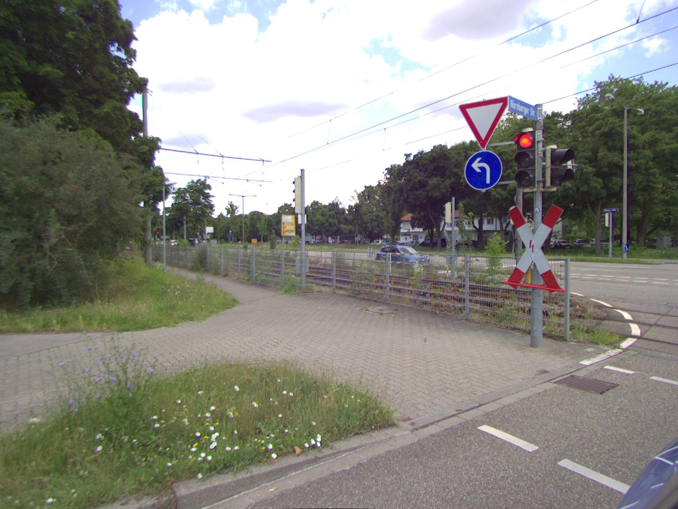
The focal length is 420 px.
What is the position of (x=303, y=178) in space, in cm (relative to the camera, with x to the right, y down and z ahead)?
(-110, -223, 1283)

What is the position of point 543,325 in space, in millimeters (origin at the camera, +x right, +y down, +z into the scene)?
(3797, 1271, 7911)

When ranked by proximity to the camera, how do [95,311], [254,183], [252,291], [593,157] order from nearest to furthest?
[95,311]
[252,291]
[254,183]
[593,157]

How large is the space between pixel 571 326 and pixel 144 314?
789 centimetres

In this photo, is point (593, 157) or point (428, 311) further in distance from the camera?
point (593, 157)

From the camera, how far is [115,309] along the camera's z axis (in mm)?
7753

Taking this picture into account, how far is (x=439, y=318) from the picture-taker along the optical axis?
8.51m

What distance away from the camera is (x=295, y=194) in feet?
42.7

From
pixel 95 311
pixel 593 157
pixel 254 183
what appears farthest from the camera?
pixel 593 157

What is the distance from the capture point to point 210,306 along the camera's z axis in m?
9.33

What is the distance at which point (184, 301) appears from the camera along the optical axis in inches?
370

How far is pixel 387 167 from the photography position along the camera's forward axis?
77620mm

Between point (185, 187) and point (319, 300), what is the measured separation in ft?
233

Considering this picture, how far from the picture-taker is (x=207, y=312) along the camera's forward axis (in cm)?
883

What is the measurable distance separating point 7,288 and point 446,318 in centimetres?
801

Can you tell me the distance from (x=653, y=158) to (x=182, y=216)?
2660 inches

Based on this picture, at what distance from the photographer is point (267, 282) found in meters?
15.0

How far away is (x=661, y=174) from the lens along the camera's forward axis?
1458 inches

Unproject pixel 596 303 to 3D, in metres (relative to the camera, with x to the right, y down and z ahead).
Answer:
(6.41, 1.16, 10.66)

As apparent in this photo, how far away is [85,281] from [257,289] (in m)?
5.35

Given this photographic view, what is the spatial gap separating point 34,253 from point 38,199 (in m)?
1.79

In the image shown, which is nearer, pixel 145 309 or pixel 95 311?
pixel 95 311
